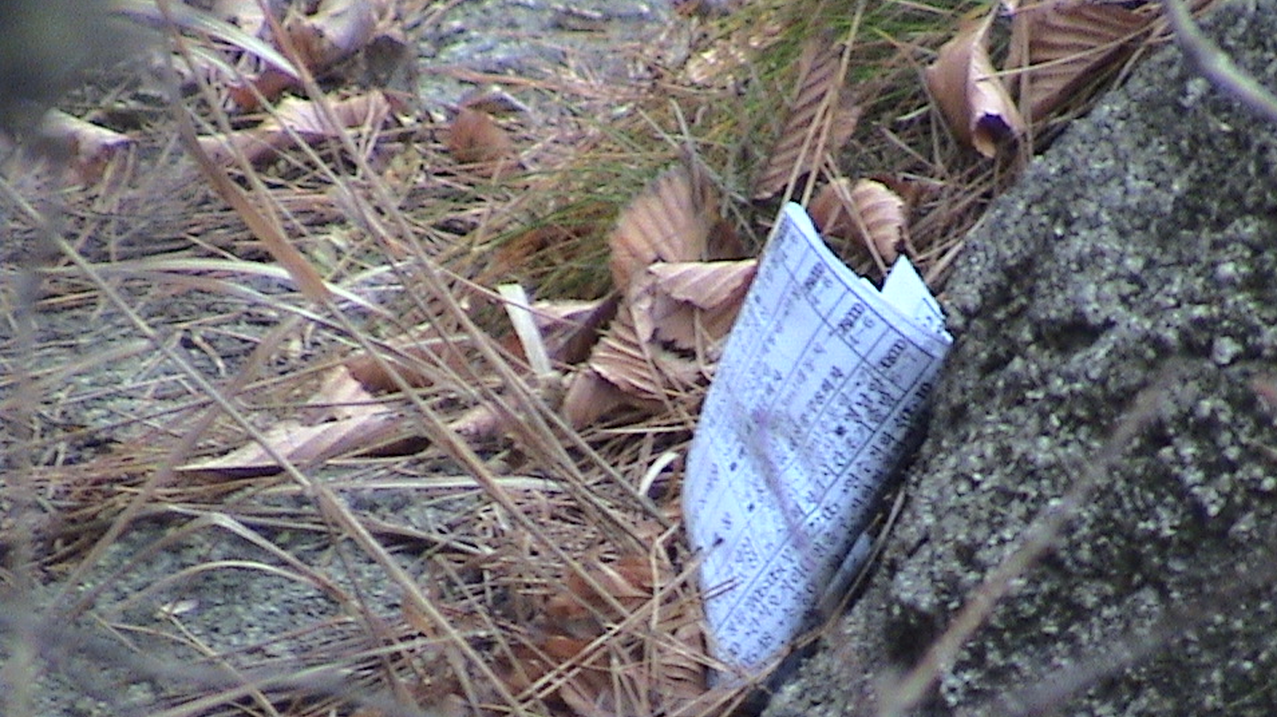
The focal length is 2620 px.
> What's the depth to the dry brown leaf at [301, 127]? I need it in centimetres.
Approx. 111.0 centimetres
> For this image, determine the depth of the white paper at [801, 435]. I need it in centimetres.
Approx. 77.5 centimetres
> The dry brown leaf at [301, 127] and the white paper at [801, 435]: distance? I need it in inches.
Approx. 16.4 inches
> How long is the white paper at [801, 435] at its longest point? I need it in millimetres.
Approx. 121 millimetres
